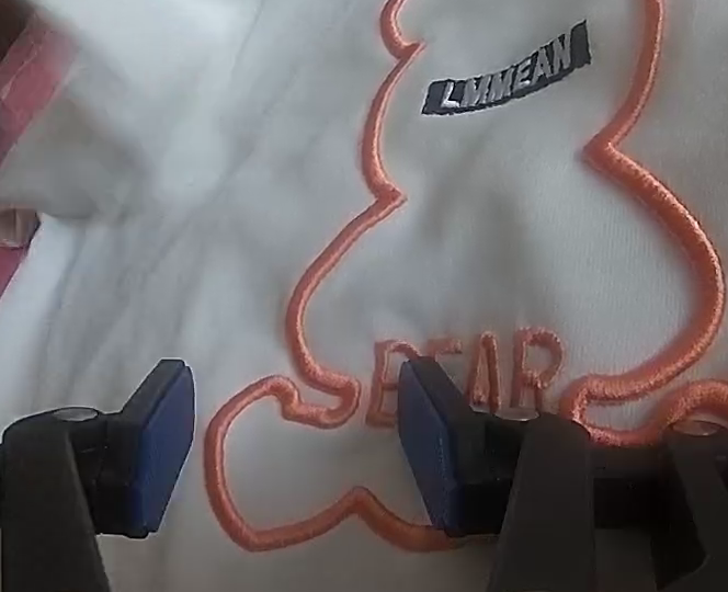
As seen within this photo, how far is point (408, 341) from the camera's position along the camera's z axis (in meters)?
0.151

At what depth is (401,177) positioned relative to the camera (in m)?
0.179

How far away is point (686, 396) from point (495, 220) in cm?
5.6

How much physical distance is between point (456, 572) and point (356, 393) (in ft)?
0.152

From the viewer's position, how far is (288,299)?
0.189 meters

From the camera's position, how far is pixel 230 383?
0.190m

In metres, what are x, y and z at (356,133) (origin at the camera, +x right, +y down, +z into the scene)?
(-0.002, -0.041, 0.203)

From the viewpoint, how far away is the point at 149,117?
12.15 inches

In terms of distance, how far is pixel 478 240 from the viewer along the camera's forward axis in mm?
150

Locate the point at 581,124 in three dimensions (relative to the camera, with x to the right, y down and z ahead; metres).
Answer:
(0.039, -0.030, 0.142)

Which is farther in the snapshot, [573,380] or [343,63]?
[343,63]

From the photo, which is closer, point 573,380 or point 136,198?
point 573,380

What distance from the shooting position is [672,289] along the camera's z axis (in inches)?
4.43

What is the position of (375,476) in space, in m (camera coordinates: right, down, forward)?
(0.002, 0.031, 0.141)

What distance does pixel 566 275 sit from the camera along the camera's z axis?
12.9 centimetres

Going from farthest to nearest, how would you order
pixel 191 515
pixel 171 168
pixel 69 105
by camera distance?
pixel 69 105
pixel 171 168
pixel 191 515

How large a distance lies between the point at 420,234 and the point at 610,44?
2.08 inches

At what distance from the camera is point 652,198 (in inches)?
4.81

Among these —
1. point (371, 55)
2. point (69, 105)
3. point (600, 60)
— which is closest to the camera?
point (600, 60)

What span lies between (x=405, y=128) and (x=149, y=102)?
0.158 m

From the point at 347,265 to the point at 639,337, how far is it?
3.10 inches

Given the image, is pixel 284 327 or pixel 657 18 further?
pixel 284 327

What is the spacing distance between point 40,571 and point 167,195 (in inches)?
8.67
